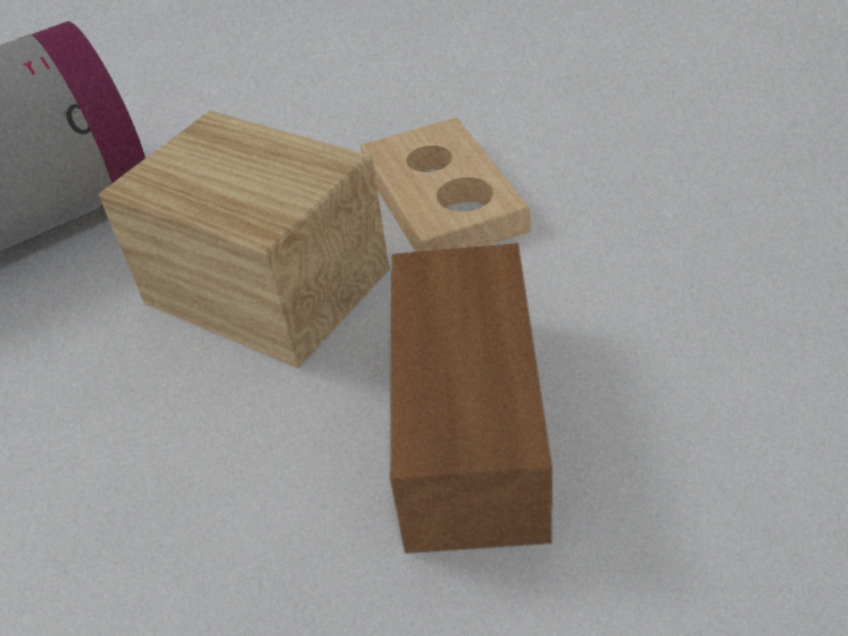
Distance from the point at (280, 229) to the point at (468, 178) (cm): 9.8 centimetres
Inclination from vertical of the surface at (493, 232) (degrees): 0°
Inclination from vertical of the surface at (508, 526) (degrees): 0°
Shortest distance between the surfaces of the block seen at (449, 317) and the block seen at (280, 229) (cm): 2.1 centimetres
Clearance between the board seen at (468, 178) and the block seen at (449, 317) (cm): 3.2 centimetres
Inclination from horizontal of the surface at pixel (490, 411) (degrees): 0°
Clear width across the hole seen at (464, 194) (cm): 2.1 centimetres
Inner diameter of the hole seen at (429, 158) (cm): 1.8 centimetres
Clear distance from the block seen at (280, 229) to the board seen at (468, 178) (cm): 1.2 centimetres
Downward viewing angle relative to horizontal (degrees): 44°
